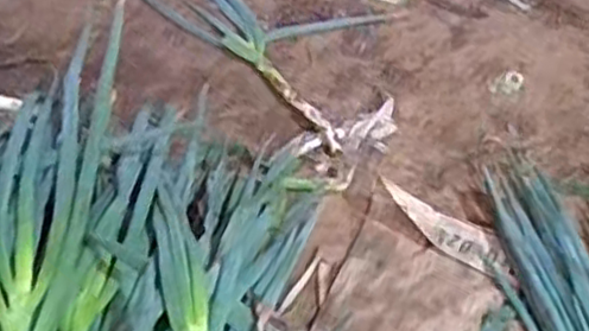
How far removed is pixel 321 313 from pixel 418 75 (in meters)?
0.619

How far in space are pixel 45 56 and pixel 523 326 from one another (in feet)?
3.623

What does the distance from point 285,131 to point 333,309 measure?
42.8 cm

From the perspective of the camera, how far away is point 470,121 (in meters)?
1.401

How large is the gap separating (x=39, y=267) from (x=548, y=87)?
986 millimetres

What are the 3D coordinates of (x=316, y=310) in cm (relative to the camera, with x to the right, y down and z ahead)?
(2.9, 18.8, 106.5)

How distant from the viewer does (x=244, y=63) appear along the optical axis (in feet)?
5.105

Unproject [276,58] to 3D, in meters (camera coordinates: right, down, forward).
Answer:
(-0.036, -0.206, 1.575)

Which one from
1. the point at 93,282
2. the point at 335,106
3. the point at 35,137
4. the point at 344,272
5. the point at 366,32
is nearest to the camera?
the point at 93,282

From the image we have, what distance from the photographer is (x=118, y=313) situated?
91.4 centimetres

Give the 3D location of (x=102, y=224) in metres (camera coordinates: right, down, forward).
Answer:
(-0.221, 0.068, 0.948)

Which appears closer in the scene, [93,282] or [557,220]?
[93,282]

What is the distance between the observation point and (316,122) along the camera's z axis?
1.339 m

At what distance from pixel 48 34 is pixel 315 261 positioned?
0.851 metres

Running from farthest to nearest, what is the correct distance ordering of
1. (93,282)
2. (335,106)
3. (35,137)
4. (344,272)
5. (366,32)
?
(366,32)
(335,106)
(344,272)
(35,137)
(93,282)

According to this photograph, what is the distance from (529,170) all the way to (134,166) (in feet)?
1.987

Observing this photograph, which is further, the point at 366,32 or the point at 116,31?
the point at 366,32

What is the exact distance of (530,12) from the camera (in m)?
1.682

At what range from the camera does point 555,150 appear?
1318 millimetres

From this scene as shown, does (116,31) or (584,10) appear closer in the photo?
(116,31)

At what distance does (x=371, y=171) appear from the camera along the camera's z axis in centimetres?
126.6

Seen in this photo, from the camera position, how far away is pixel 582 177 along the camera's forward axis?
4.152 feet

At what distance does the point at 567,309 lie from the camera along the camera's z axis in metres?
1.012
